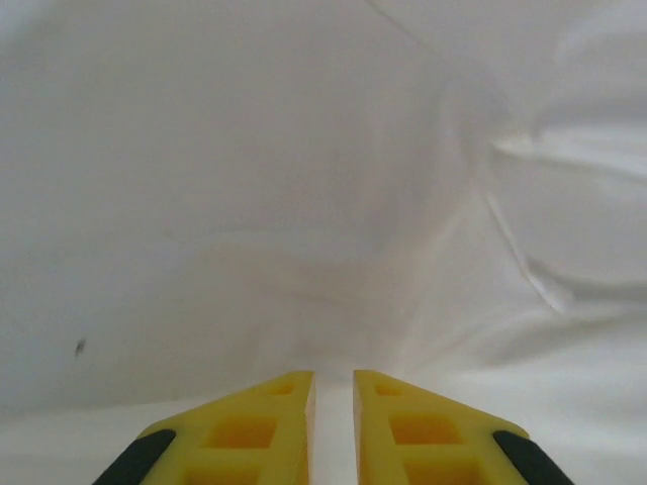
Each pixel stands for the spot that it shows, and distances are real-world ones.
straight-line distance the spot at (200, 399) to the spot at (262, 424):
75 mm
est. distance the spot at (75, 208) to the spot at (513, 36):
154 mm
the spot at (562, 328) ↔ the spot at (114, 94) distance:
168 mm
